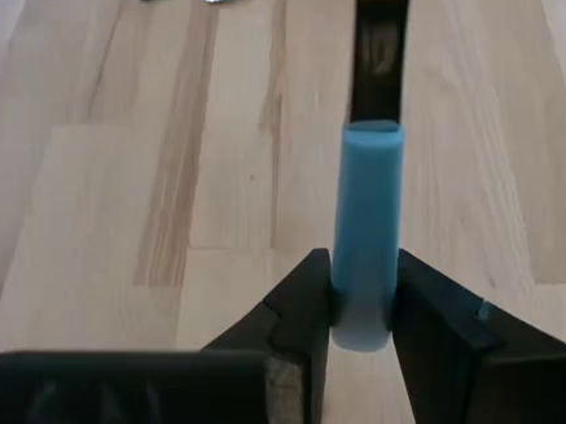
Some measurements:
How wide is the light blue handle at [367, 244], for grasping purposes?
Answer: Approximately 1.2 cm.
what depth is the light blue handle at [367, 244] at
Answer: Approximately 7.8 cm.
